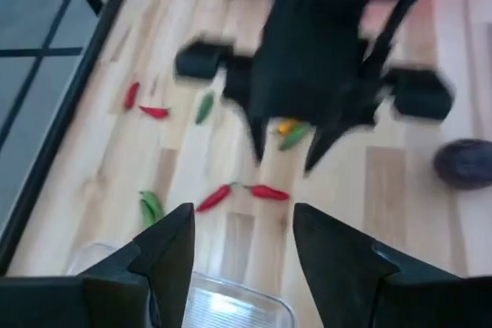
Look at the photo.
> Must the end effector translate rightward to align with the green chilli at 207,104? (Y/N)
N
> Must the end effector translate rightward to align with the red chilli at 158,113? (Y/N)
N
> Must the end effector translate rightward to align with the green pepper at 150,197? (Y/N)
N
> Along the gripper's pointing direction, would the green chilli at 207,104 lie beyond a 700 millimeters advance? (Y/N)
N
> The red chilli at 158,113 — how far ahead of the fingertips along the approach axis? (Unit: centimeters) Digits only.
38.7
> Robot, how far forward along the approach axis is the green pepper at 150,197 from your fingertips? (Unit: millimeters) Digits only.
287
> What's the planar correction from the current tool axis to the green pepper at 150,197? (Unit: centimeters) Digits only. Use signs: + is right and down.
(-10.6, 13.0)
